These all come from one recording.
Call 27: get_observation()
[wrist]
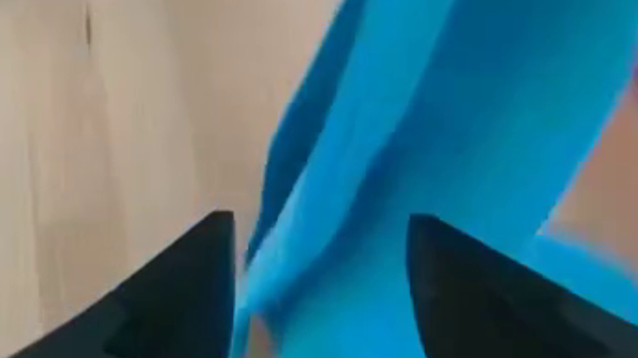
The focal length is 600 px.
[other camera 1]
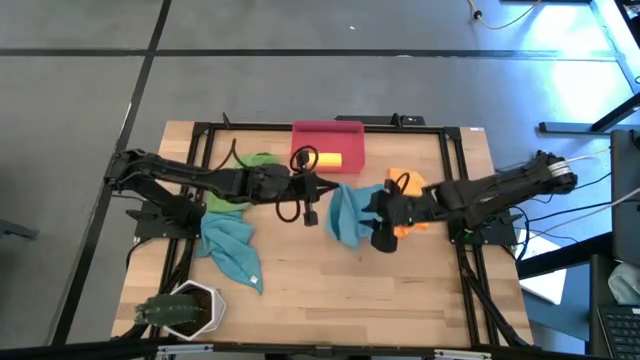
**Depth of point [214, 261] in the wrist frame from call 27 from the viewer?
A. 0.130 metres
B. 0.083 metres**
B

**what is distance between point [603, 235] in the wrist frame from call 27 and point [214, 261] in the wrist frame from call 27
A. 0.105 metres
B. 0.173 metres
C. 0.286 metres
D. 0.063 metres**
C

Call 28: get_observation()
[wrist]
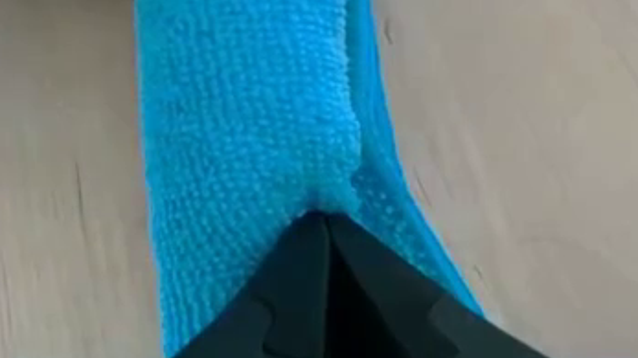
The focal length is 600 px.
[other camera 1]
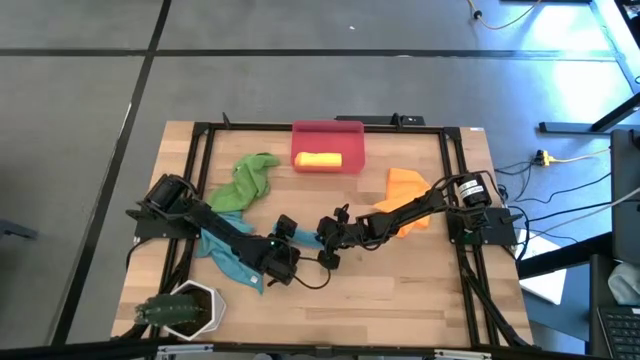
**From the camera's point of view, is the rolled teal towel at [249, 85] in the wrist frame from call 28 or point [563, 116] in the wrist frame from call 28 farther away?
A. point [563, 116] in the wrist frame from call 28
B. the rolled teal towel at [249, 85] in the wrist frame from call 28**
A

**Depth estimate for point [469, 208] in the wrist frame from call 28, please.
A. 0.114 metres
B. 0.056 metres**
A

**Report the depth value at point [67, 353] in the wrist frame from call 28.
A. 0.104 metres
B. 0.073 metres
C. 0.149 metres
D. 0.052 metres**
A

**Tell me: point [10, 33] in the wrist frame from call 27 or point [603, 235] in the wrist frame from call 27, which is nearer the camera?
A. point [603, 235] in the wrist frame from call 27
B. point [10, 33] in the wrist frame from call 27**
A

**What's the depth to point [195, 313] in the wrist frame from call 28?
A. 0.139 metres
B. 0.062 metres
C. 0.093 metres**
C

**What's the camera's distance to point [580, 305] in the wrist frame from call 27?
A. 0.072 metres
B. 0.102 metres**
A

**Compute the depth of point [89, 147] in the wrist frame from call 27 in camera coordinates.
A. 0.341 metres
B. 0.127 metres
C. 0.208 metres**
A

